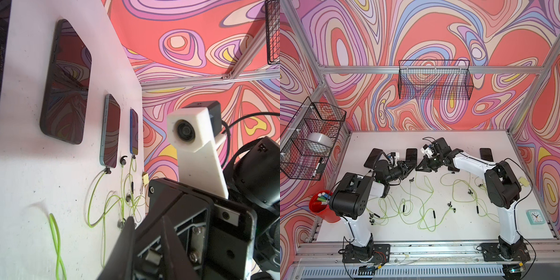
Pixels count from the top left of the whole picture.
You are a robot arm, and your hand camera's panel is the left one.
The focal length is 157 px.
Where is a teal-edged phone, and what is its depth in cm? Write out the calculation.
Position in the image: (111, 130)
Opposite edges: (107, 167), (113, 96)
Span in pixels = √((113 − 107)² + (167 − 96)²) = 71 px
True span ≈ 15.0 cm
Distance = focal length × true span ÷ span in pixels = 157 × 15.0 ÷ 71 = 33.2 cm
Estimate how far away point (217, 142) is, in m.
0.149
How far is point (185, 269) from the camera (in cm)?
5.9
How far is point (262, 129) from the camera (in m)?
0.722
